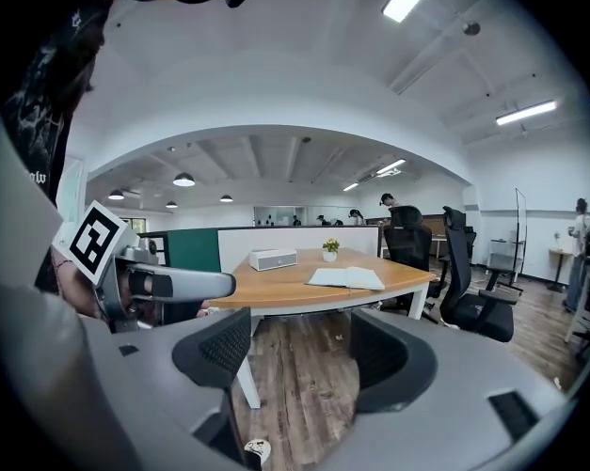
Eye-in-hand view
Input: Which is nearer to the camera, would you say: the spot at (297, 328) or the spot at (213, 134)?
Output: The spot at (297, 328)
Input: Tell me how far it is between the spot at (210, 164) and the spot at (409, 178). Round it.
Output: 7.1 m
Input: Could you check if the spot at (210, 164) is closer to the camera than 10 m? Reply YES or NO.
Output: YES
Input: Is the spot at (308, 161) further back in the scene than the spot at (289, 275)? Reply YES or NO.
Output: YES
